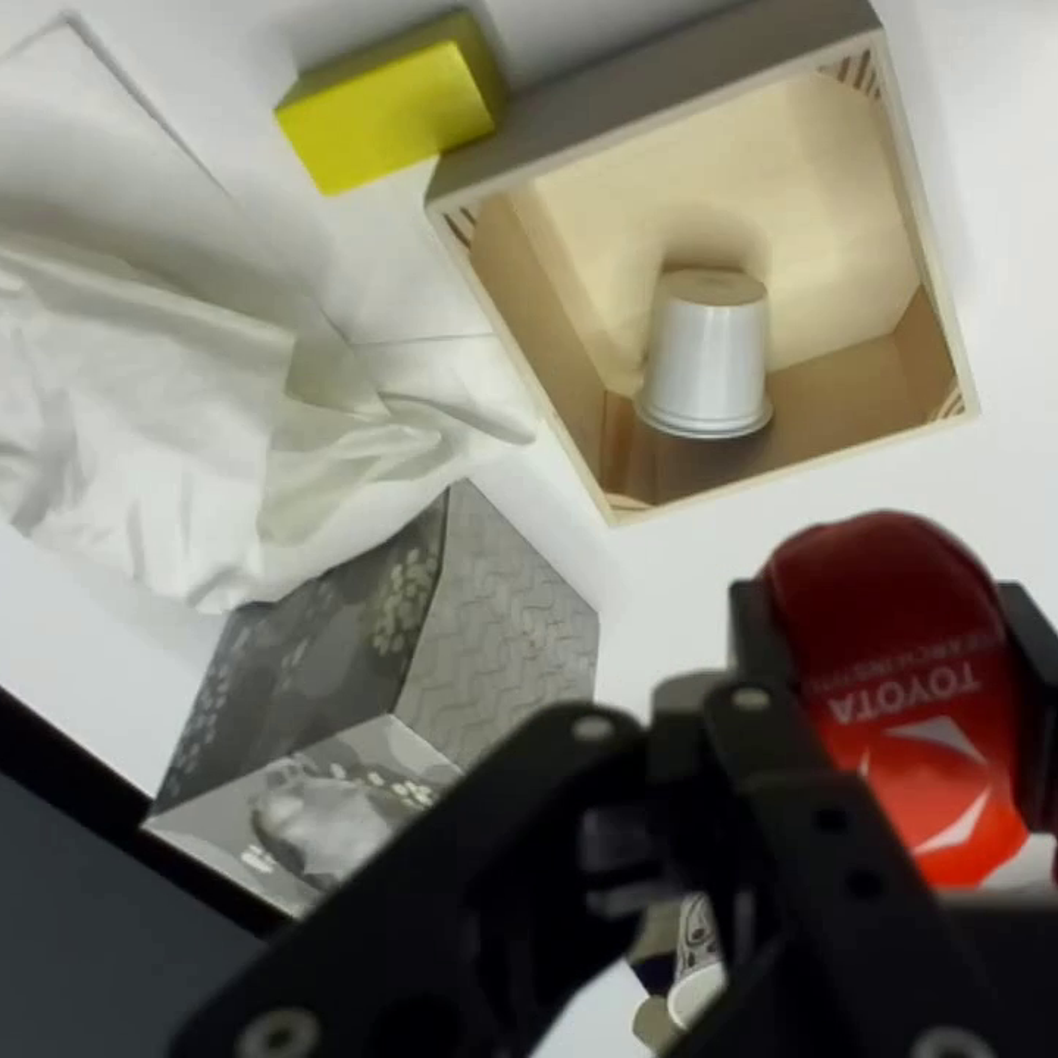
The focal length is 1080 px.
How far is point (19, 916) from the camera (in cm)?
137.0
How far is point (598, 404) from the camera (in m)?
0.382
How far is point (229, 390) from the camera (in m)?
0.321
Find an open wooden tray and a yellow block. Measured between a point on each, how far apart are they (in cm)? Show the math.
Open wooden tray: pixel (676, 97), depth ≈ 28.4 cm
Yellow block: pixel (393, 116), depth ≈ 30.8 cm
Difference in the image plane ≈ 8.1 cm
Depth difference = 30.8 - 28.4 = 2.4 cm
Total distance = √(difference in the image plane² + depth difference²) = √(8.1² + 2.4²) = 8.4 cm
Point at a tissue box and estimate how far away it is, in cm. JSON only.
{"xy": [492, 631], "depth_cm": 37.3}
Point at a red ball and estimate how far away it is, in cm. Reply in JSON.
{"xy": [904, 691], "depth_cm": 14.0}
